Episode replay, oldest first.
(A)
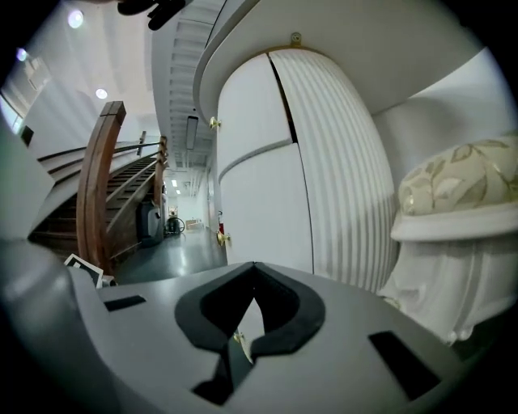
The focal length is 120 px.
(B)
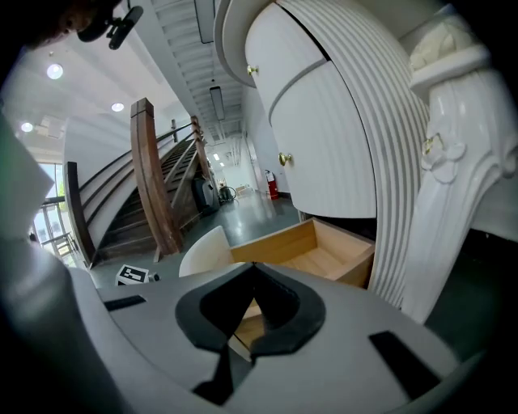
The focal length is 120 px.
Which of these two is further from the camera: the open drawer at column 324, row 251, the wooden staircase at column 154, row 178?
The wooden staircase, by depth.
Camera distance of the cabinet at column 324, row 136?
About 15.0 centimetres from the camera.
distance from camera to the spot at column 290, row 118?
18.6 centimetres or so.
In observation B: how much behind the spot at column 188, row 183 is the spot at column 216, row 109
About 56.5 centimetres.
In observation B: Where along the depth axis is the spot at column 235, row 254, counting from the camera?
Roughly 35.0 centimetres.
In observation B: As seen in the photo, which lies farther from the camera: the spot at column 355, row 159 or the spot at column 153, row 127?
That would be the spot at column 153, row 127.
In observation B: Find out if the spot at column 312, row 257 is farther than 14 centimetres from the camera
yep
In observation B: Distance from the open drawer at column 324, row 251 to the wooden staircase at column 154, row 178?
They're about 106.4 centimetres apart.
